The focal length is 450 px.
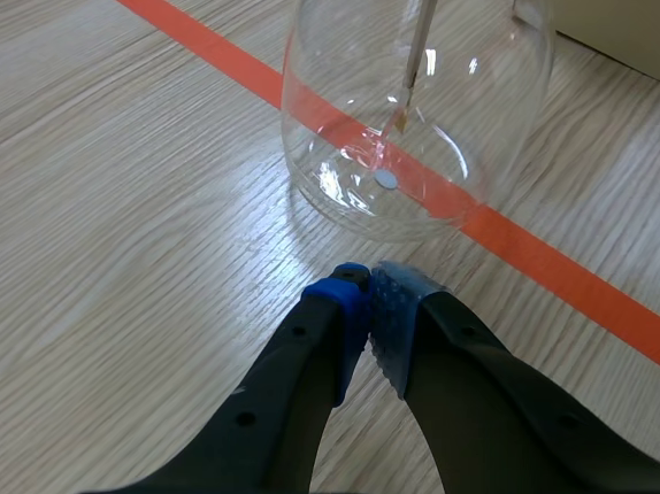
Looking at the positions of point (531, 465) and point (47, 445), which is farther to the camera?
point (47, 445)

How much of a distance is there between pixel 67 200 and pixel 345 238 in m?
0.121

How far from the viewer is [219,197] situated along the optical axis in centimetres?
19.9

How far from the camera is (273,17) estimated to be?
10.50 inches

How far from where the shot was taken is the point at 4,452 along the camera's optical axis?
144 mm

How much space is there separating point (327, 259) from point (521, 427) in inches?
4.50

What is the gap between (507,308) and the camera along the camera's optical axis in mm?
177

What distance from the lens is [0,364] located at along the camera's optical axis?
0.519ft

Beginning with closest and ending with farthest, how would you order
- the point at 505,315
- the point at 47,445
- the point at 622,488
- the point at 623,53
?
the point at 622,488 → the point at 47,445 → the point at 505,315 → the point at 623,53

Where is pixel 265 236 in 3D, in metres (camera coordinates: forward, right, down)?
(0.189, -0.027, -0.004)

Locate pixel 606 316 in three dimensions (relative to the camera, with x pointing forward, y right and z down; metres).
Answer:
(0.176, 0.110, 0.028)

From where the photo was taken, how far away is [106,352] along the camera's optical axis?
6.37 inches

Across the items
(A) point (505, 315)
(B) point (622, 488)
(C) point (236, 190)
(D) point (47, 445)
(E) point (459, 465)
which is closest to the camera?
(B) point (622, 488)

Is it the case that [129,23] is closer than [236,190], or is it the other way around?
[236,190]

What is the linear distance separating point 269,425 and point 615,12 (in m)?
0.283

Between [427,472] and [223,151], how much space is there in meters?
0.159

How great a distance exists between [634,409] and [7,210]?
25.9 cm

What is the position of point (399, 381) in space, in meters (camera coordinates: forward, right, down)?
(0.136, 0.021, 0.041)

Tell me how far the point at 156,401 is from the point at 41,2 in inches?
9.86

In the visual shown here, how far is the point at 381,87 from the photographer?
0.237 metres

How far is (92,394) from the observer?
154 mm

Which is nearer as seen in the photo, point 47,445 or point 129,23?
point 47,445

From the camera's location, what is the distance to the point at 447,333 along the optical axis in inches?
4.24
